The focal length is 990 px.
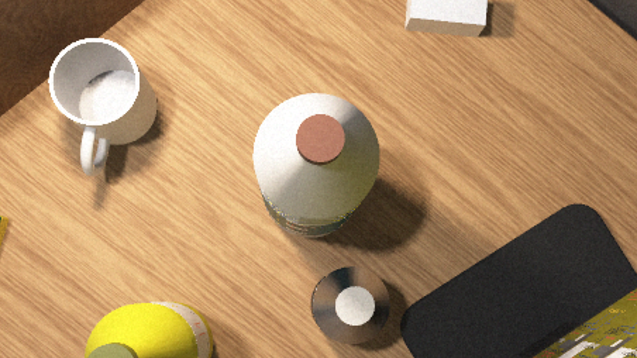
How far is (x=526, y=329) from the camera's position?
35.56 inches

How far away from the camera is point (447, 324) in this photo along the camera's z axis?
2.958ft

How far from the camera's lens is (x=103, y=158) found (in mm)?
889

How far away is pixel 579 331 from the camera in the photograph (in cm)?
77.5

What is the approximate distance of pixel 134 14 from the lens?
93.7 cm

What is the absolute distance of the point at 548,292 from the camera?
908mm

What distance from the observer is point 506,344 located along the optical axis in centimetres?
90.1
